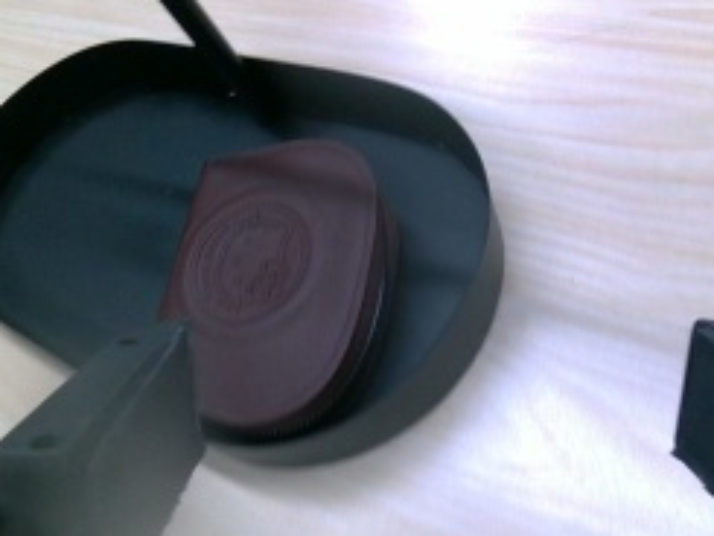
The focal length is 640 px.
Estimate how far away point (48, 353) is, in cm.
28.1
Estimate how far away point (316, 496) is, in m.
0.213
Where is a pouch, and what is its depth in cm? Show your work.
Pixel: (272, 278)
Endpoints: (236, 432), (322, 141)
Span in the image = sqrt((322 - 236)^2 + (432 - 141)^2) = 303 px
Real span: about 11.0 cm
Distance from the camera = focal length * real span / span in the image = 640 * 11.0 / 303 = 23.2 cm
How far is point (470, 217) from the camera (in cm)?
23.9
